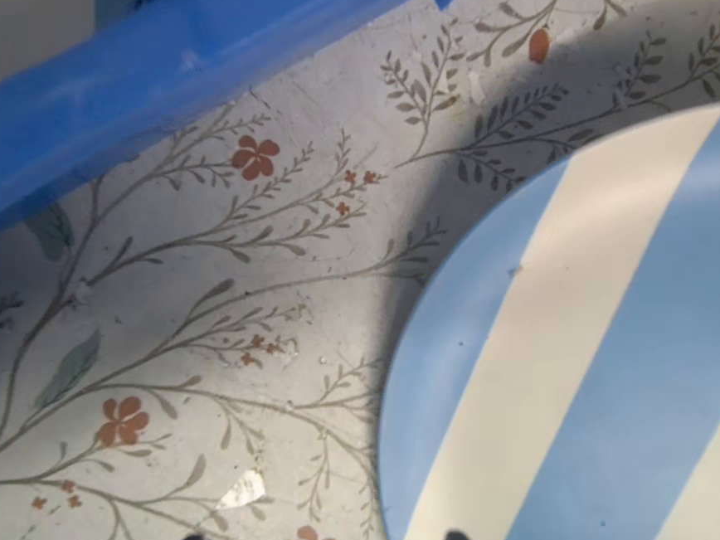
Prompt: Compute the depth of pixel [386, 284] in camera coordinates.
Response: 18.6 cm

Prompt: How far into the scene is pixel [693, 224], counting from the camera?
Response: 16.0 cm

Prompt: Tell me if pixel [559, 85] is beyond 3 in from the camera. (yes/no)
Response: Yes

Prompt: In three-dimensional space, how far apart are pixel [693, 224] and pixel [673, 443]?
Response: 6.1 cm

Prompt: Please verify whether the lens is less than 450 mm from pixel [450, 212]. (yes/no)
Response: Yes

